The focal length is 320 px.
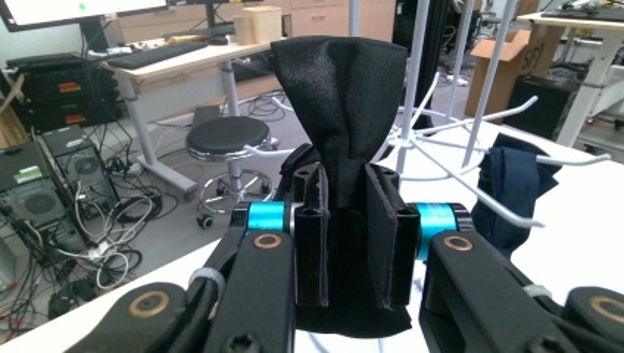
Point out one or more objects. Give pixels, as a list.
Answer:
- white wire rack (442, 125)

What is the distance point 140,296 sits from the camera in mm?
56

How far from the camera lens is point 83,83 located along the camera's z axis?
7.114 feet

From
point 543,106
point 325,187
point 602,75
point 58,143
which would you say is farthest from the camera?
point 543,106

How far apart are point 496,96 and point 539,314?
2.446 m

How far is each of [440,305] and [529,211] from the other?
0.452 ft

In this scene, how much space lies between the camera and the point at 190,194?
1.563 meters

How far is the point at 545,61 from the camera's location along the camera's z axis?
7.142 feet

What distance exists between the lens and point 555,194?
19.43 inches

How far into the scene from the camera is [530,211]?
17.1cm

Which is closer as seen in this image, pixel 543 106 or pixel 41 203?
pixel 41 203

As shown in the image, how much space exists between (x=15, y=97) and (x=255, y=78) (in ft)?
5.308

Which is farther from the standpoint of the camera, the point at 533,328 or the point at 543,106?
the point at 543,106

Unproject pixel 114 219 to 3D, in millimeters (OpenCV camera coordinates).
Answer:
(-897, 196, 1436)

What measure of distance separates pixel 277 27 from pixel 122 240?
1.193 meters

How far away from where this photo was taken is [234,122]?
1.298 m

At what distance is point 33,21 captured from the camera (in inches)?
44.25

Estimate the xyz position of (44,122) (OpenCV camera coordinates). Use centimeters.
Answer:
(-181.8, -36.6, 215.2)
